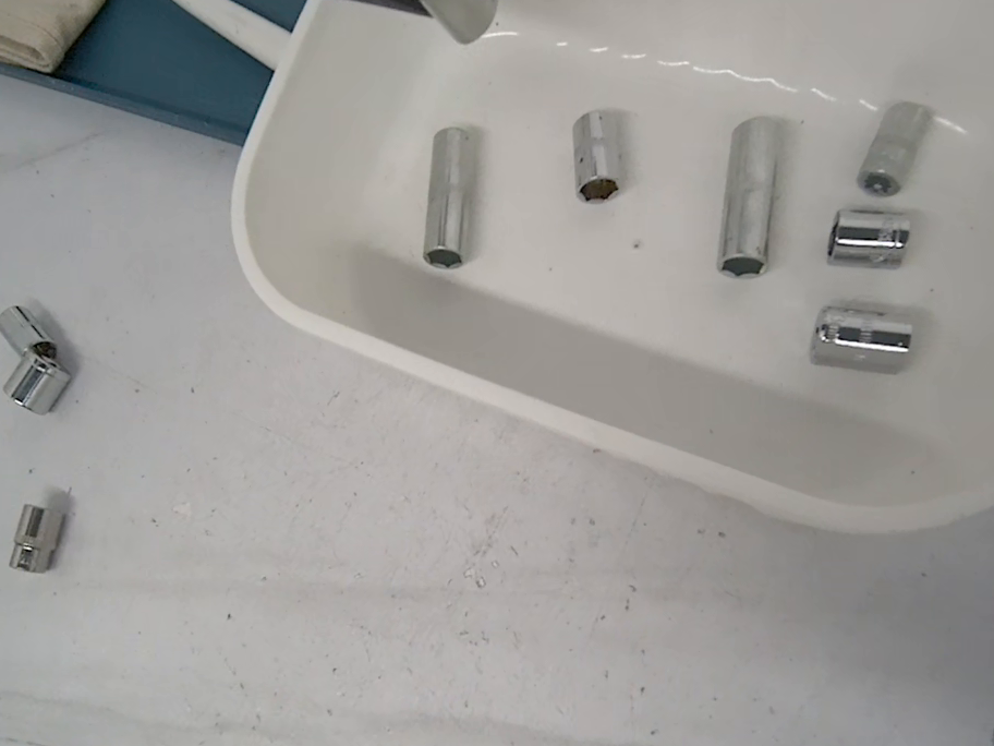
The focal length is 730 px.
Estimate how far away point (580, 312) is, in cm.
27.2
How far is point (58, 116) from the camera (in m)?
0.37
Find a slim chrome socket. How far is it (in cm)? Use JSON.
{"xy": [752, 148], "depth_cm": 25.7}
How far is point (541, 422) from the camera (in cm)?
20.0
